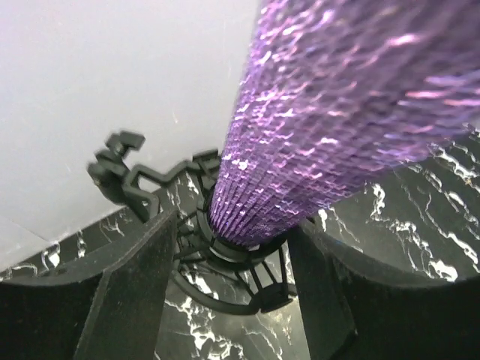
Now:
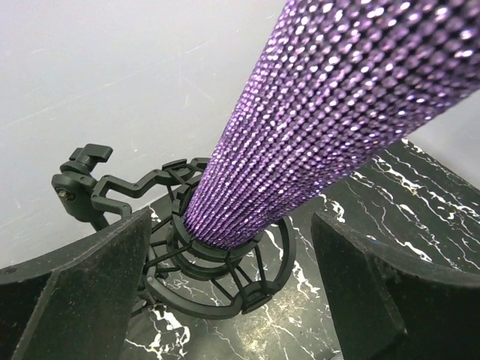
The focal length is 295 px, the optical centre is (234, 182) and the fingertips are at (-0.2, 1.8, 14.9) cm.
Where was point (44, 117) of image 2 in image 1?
[88, 86]
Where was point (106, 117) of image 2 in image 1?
[148, 87]
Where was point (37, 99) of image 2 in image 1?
[81, 69]
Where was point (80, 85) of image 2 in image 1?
[123, 54]
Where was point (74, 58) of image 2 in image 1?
[117, 25]
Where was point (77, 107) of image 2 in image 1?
[119, 77]
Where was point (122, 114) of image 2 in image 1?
[164, 84]
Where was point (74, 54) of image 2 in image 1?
[118, 21]
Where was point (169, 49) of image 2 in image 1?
[215, 16]
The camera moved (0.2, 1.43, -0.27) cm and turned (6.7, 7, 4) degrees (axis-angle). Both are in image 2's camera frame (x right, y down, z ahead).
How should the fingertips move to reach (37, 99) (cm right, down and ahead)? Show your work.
Same point in image 1: (81, 69)
Lens distortion: small
Corrected for the turn = (81, 69) rotated by (-6.7, -7, -4) degrees = (32, 113)
Disparity in y = 113 − 99 = 14 px
Pixels from centre = 113 − 182 = -69 px
Depth = (focal length × move down − pixels from centre × move ahead) / disparity = (295 × 1.43 − (-69) × (-0.27)) / 14 = (421.85 − 18.63) / 14 = 403.22 / 14 = 28.8 cm
Right of the camera ≈ -19.5 cm
Down from the camera ≈ -8.2 cm
Offset = (right, down, depth) − fingertips = (-19.5, -8.2, 28.8) − (-0.2, 1.8, 14.9) = (-19.3, -10.0, 13.9) cm
Would the fingertips close on that exact spot? no
